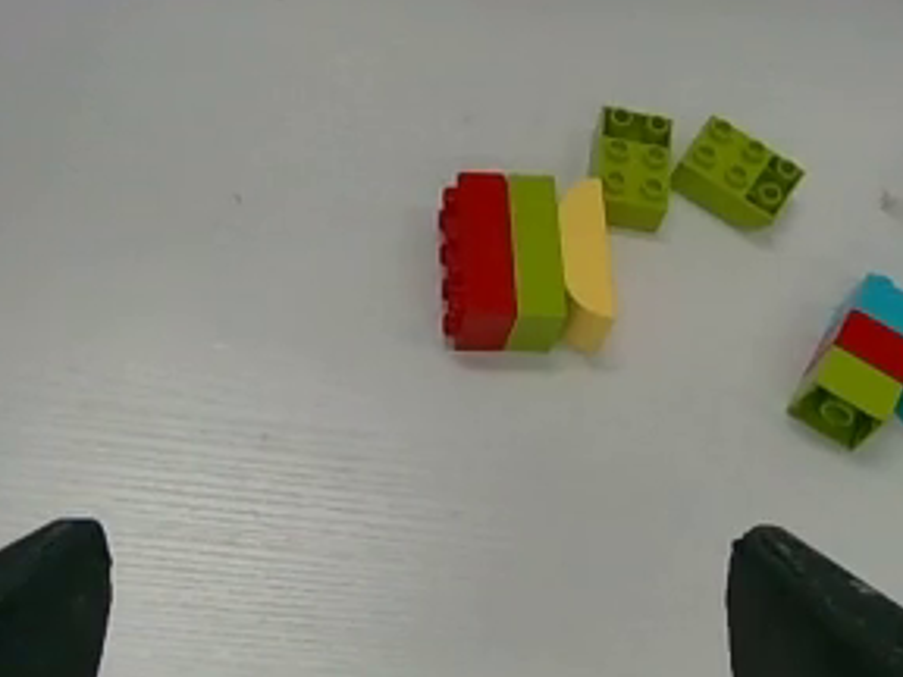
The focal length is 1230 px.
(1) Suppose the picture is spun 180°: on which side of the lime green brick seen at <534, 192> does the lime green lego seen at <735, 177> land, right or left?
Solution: left
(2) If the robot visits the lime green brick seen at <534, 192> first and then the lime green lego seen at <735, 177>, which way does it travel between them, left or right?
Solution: right
